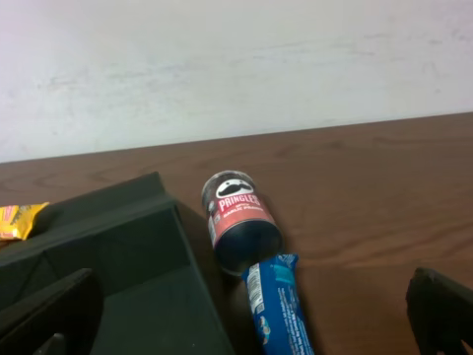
Measured sideways from the fingers, the position of the can near [245, 235] is 5 millimeters left.
Looking through the camera, the can near [245, 235] is about 290 millimeters away.
